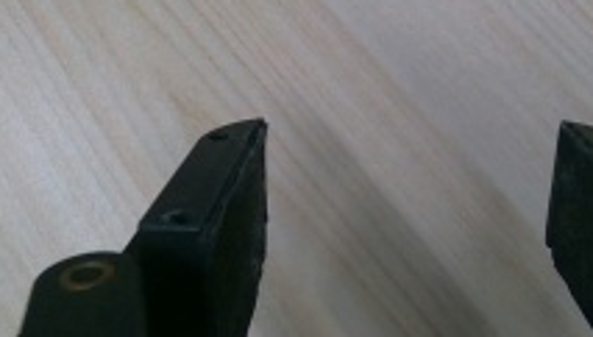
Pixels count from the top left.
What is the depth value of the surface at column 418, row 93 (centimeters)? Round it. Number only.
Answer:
13
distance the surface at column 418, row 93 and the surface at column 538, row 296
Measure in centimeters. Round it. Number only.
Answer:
5
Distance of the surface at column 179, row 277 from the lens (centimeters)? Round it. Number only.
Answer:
7
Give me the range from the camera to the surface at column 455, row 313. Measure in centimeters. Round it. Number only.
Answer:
12
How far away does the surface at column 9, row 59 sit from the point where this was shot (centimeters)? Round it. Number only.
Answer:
14
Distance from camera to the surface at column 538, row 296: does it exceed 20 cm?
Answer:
No.
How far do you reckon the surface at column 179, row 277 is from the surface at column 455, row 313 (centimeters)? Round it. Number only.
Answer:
7
